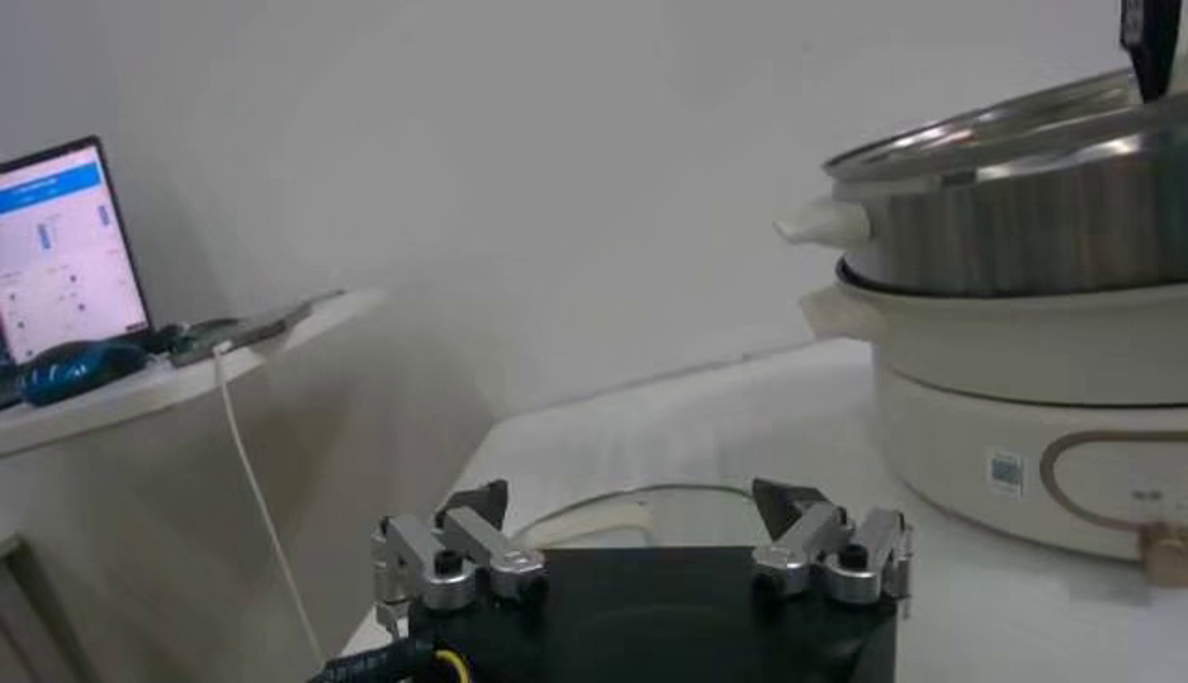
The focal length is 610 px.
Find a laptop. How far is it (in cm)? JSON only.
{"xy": [71, 297], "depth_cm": 70.5}
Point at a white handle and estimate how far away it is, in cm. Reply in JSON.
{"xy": [830, 223], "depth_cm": 35.4}
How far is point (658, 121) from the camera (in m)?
0.676
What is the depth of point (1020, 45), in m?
0.612
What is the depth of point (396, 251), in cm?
75.6
